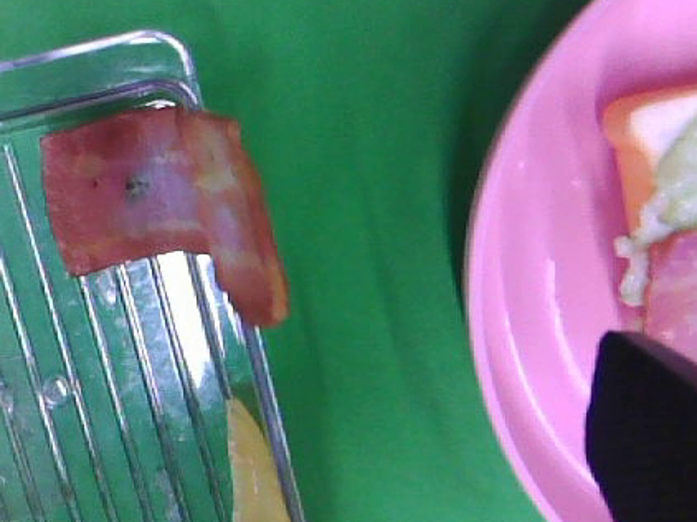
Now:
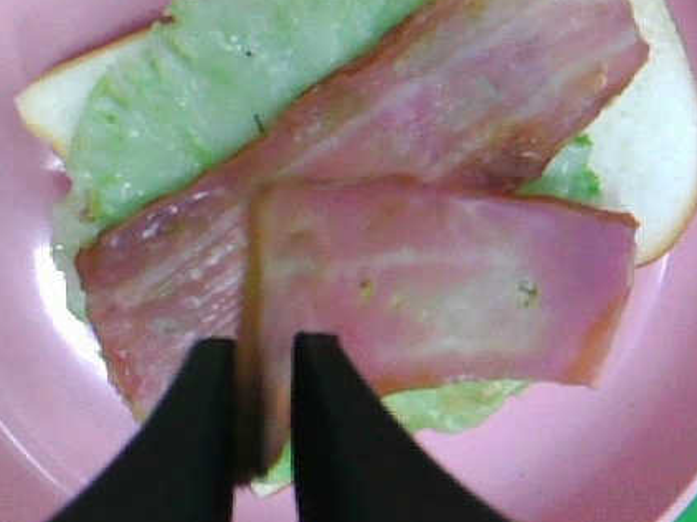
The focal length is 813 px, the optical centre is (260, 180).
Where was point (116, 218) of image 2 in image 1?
[685, 225]
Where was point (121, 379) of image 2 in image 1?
hidden
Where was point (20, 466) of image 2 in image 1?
[519, 400]
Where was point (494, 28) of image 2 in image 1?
out of view
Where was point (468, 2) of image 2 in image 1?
out of view
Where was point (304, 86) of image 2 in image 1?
out of view
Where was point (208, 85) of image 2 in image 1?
out of view
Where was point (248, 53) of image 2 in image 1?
out of view
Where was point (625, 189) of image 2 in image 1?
out of view
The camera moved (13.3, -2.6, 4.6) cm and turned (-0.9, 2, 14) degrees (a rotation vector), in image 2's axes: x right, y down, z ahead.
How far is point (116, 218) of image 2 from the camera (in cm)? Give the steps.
Same point in image 1: (685, 225)
Lens distortion: small
With the camera's turn undone = (685, 225) rotated by (0.9, -2, -14) degrees = (647, 113)
Disparity in x = 647 - 116 = 531 px
Pixels from centre = 647 - 260 = 387 px
Depth = (focal length * move right - pixels from centre * move ahead) / disparity = (813 * 13.3 - 387 * 4.6) / 531 = (10812.9 - 1780.2) / 531 = 9032.7 / 531 = 17.0 cm
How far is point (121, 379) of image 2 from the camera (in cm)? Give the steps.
Same point in image 1: hidden, so can't triangulate
Depth: about 17.5 cm
